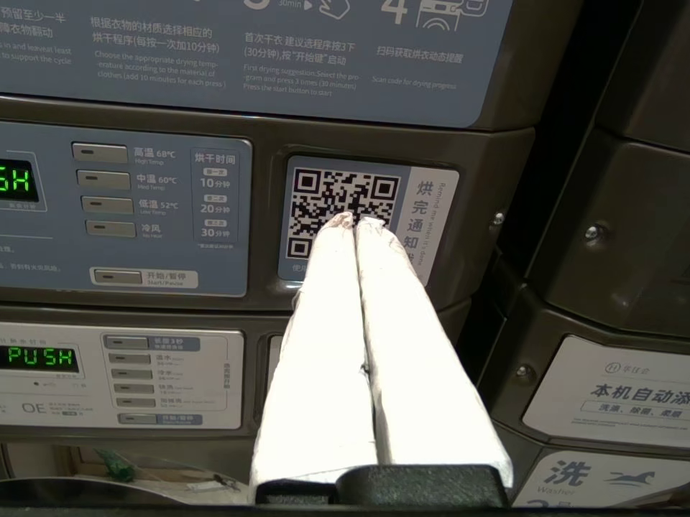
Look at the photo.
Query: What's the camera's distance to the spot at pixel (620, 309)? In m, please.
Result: 0.350 m
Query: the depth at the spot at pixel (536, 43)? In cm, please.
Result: 25.3 cm
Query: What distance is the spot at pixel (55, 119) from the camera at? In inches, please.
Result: 9.0 in
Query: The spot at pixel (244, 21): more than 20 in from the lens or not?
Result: nope
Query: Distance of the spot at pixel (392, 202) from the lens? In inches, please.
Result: 11.2 in
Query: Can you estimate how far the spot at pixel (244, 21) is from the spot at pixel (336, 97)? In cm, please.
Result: 5.7 cm
